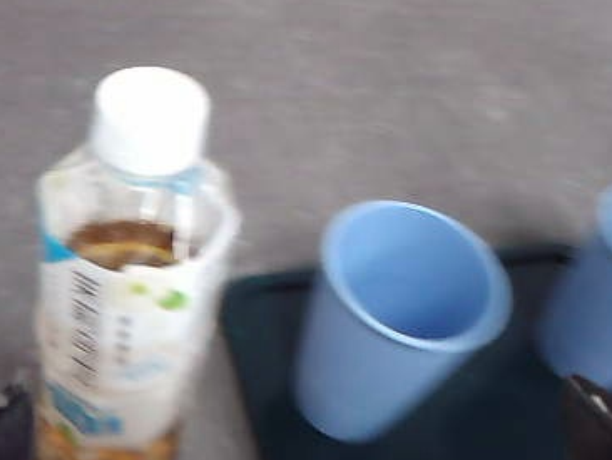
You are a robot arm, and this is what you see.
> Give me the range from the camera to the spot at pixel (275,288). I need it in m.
0.45 m
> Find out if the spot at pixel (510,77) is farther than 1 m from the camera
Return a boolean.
false
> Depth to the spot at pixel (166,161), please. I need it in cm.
22 cm
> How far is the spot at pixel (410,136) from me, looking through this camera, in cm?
59 cm
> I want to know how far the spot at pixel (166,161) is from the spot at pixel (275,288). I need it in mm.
237 mm
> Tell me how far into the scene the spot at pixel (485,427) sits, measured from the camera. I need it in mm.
417 mm
